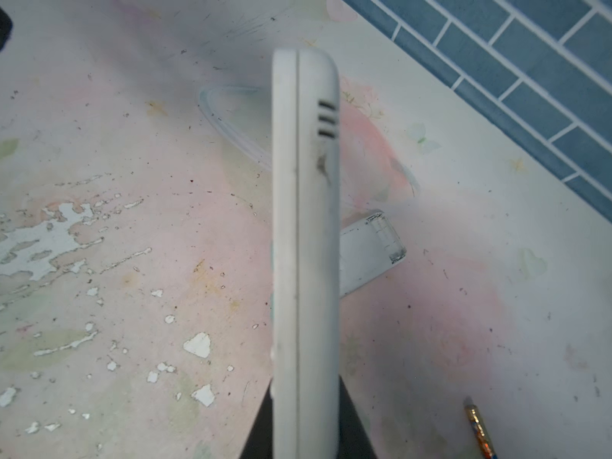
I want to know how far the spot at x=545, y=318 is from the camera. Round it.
12 inches
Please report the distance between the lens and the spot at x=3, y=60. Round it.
10 inches
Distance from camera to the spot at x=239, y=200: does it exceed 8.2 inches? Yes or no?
yes
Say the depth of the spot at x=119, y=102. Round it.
11 inches
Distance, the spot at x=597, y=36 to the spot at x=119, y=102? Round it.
21 inches
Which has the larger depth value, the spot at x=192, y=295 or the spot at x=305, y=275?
the spot at x=192, y=295
